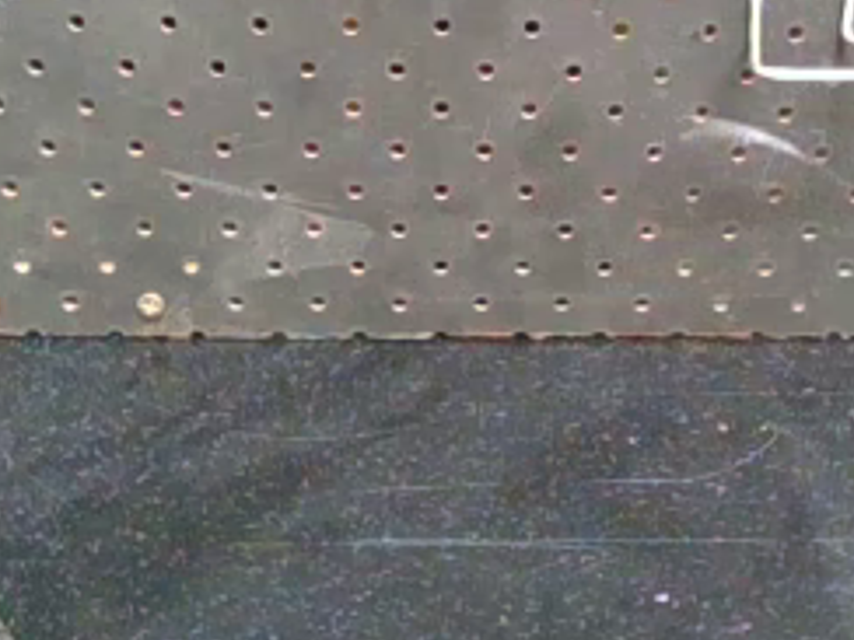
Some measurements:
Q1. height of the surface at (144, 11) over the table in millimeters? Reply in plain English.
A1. Its height is 105 mm.

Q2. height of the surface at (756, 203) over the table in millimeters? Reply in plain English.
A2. Its height is 48 mm.

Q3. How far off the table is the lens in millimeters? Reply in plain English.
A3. The camera is at 228 mm.

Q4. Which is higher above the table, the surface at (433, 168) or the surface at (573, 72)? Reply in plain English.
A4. The surface at (573, 72) is higher.

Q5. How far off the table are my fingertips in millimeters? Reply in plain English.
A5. I'd estimate 148 mm.

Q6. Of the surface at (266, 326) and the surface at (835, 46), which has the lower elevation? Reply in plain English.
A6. The surface at (266, 326) is lower.

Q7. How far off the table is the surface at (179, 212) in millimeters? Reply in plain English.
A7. It's 43 mm up.

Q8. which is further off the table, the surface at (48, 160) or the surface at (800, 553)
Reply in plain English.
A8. It's the surface at (48, 160).

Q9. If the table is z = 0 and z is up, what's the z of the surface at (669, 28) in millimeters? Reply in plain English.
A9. Its height is 102 mm.

